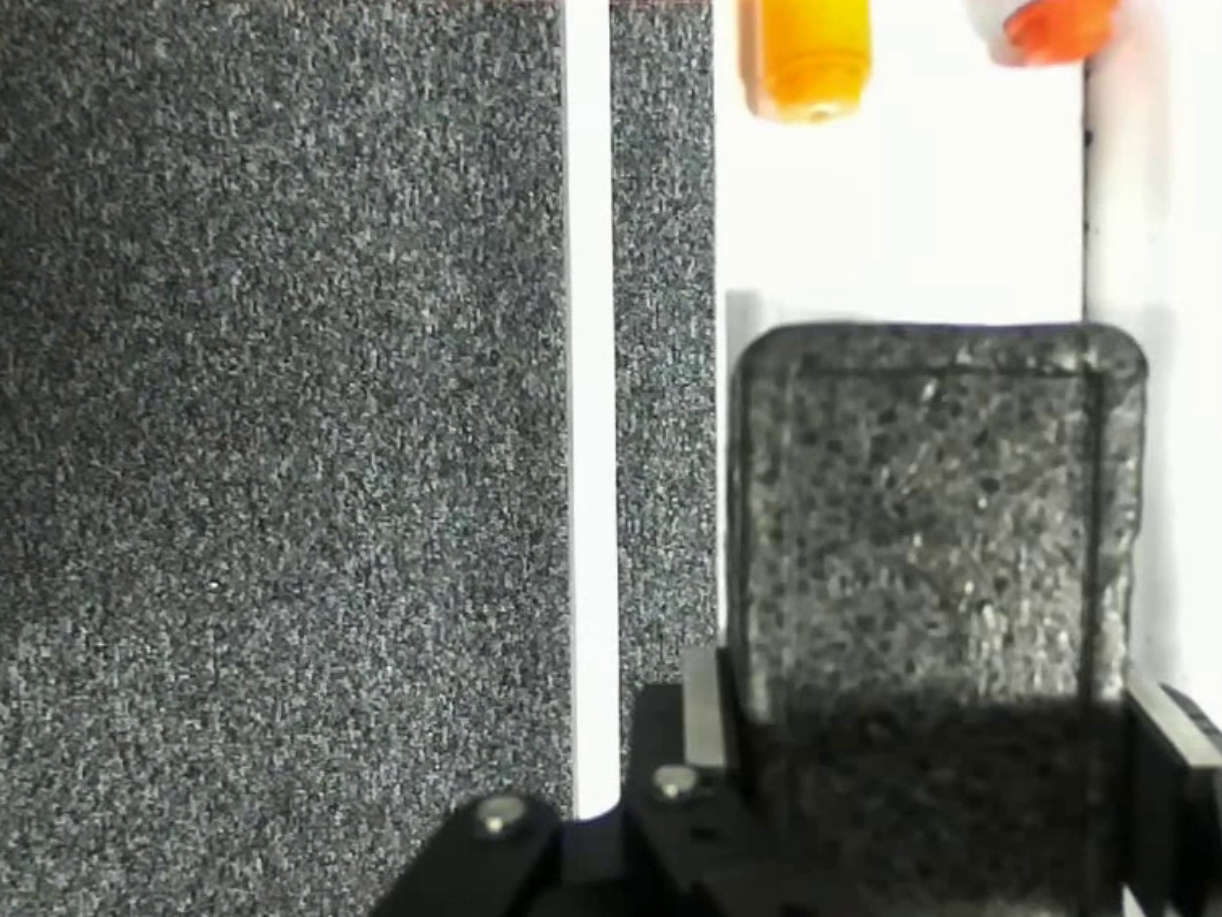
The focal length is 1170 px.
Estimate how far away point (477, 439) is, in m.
0.863
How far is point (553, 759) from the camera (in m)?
0.892
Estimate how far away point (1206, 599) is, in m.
0.185
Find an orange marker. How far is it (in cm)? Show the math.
Location: (807, 50)
Edges: (749, 61), (870, 61)
Apparent span = 870 - 749 = 121 px
Real span ≈ 1.8 cm
Depth = focal length × real span / apparent span = 1170 × 1.8 / 121 = 17.4 cm
